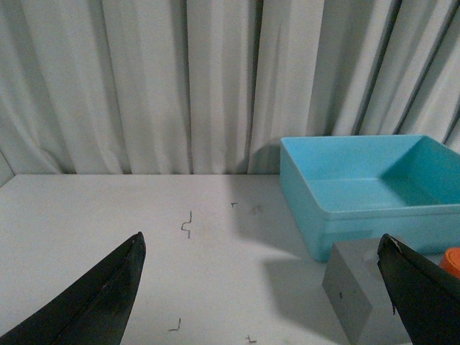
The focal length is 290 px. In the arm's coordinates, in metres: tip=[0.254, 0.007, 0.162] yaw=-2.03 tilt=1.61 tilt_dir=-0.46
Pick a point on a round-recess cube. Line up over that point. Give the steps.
Round-recess cube: at (353, 293)
Going straight down, the gripper lands: below the image
Gap right in the image ≈ 0.134 m
Gap up in the image ≈ 0.137 m
Image right, in the arm's axes = (cos(yaw), sin(yaw)) = (cos(-2.03), sin(-2.03)) = (-0.443, -0.896)
Image up, in the arm's axes = (-sin(yaw), cos(yaw)) = (0.896, -0.443)
Move = gap right × image right + gap up × image up = 0.134 × (-0.443, -0.896) + 0.137 × (0.896, -0.443) = (0.063, -0.181) m
New position = tip + move = (0.254, 0.007) + (0.063, -0.181) = (0.317, -0.174) m
Distance to move = √(0.063² + (-0.181)²) = 0.192 m
Lined up before moving (within 0.02 m)? 0.192 ≥ 0.02, so no
